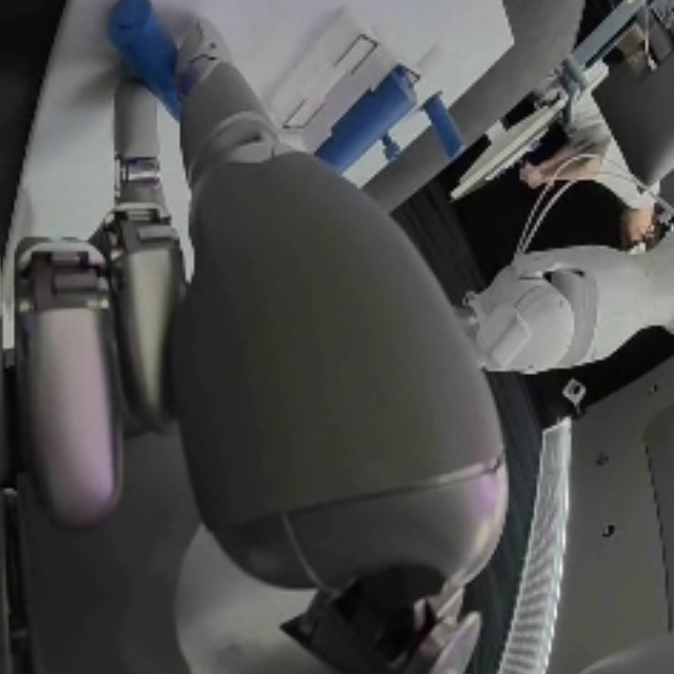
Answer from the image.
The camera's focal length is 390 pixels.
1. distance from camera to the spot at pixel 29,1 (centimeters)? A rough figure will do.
6 centimeters.
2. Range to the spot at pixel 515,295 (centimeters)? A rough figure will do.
44 centimeters.
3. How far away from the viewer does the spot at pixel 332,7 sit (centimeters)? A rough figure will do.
14 centimeters.
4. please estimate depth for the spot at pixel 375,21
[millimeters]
165 millimeters.
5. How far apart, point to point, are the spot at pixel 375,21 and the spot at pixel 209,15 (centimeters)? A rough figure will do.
10 centimeters.
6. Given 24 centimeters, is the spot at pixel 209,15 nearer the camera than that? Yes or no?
Yes.
